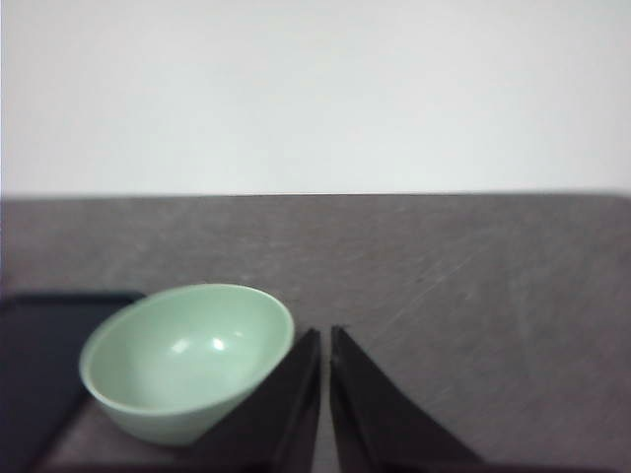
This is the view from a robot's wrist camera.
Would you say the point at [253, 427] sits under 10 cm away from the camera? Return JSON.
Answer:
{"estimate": true}
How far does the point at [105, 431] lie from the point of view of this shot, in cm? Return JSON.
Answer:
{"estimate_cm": 30.0}
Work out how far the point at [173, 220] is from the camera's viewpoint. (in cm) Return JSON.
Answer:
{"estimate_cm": 64.7}
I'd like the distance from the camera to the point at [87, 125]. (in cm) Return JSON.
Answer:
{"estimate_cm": 72.1}
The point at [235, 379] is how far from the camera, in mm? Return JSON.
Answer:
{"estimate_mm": 347}
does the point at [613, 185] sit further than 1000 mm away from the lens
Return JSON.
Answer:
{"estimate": false}
